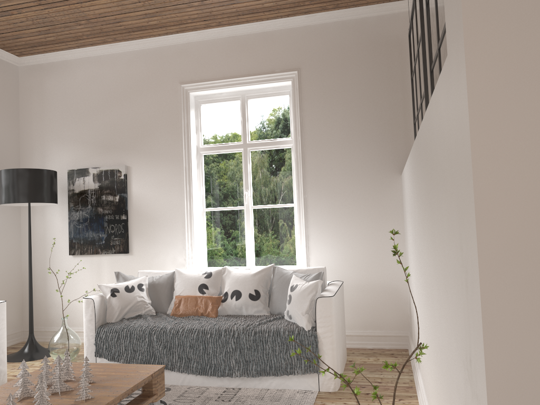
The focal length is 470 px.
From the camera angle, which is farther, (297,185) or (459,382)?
(297,185)

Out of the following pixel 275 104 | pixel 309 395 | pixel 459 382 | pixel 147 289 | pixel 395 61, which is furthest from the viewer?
pixel 275 104

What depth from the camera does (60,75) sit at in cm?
508

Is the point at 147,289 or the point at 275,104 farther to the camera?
the point at 275,104

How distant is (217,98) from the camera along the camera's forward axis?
4831 mm

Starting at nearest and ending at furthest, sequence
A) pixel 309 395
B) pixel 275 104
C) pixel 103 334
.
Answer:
pixel 309 395
pixel 103 334
pixel 275 104

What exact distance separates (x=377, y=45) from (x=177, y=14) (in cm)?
185

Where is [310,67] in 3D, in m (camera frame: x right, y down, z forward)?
(0.38, -1.28, 4.43)

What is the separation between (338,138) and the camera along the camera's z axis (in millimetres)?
4344

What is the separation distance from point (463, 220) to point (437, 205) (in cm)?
50

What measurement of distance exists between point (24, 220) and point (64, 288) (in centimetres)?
89

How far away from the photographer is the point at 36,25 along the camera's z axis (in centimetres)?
437

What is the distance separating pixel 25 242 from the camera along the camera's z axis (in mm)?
5102

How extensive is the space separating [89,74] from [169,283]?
2525 mm

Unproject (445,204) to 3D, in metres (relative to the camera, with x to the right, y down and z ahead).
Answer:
(0.51, 0.01, 1.36)

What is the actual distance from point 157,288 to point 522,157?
11.3ft

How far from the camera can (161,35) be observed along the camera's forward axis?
4712 mm

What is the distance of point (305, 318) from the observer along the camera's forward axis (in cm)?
320

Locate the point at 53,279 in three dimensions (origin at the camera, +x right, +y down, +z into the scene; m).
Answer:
(-2.31, 0.83, 5.00)

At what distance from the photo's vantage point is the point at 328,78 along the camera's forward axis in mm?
4386

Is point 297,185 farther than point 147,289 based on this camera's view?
Yes

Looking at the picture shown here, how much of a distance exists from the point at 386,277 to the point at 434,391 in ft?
7.18

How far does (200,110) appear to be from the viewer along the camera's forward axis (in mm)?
4884
